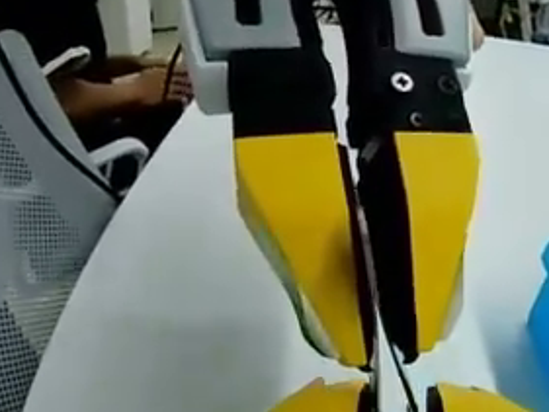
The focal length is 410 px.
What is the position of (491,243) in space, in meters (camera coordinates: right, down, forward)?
(0.137, 0.025, 0.238)

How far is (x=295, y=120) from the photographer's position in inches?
3.30

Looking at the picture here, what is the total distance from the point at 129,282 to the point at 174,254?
0.114ft

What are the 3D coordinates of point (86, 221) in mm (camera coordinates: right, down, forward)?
(-146, 12, 294)

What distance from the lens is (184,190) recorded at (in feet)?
1.039

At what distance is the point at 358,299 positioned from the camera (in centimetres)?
7.8

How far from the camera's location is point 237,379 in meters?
0.187

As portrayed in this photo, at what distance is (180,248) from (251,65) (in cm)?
19.6

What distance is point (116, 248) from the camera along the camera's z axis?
0.885ft

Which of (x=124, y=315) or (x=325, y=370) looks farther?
(x=124, y=315)

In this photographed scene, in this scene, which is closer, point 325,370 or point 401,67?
point 401,67

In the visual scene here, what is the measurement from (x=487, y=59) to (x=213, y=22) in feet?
1.944

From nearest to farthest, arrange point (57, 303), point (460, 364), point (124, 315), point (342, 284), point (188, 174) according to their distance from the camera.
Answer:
point (342, 284), point (460, 364), point (124, 315), point (57, 303), point (188, 174)

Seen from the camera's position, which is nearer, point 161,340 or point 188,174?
point 161,340

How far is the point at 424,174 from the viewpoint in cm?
8.3

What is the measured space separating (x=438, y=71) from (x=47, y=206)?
0.275m

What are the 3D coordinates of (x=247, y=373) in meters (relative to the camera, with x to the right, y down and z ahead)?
(-0.017, 0.080, 0.189)

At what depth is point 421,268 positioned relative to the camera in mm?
79

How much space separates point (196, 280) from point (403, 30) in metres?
0.189

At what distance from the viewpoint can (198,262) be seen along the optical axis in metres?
0.254

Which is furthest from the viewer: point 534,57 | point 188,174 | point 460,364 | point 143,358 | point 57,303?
point 534,57

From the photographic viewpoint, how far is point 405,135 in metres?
0.085

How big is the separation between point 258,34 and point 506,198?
25.7 centimetres
